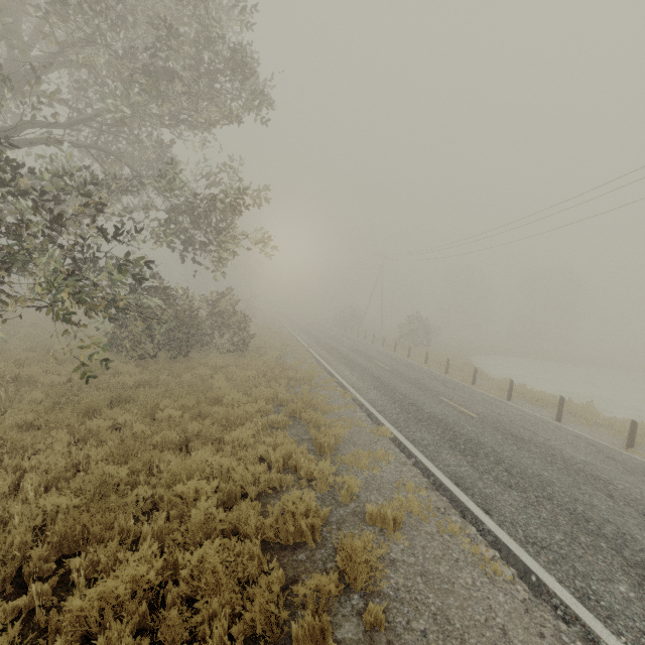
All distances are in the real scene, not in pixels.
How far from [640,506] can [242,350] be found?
15896 mm

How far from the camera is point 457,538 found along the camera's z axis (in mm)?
5297

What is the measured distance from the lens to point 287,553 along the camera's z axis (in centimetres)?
461

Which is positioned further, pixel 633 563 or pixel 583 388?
pixel 583 388

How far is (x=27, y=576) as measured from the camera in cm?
383

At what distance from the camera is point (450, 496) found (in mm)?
6355

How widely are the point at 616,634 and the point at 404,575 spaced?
239 centimetres

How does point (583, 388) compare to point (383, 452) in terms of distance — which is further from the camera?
point (583, 388)

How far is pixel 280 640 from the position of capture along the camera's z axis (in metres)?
3.47

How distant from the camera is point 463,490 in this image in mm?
6500

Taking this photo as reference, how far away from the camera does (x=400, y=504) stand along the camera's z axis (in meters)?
5.99

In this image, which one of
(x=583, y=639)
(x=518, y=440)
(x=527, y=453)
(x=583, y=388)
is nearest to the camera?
(x=583, y=639)

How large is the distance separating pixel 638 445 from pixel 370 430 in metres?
9.87

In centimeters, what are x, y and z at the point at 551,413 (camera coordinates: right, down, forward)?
(1002, 399, 1409)

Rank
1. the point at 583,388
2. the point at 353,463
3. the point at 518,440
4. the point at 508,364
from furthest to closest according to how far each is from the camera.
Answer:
1. the point at 508,364
2. the point at 583,388
3. the point at 518,440
4. the point at 353,463

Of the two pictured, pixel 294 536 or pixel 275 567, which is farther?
pixel 294 536

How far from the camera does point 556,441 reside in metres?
9.73

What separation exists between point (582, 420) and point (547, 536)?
10295 mm

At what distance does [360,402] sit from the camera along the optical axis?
11.8 metres

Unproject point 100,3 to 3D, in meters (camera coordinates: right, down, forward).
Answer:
(-5.47, -7.85, 7.93)
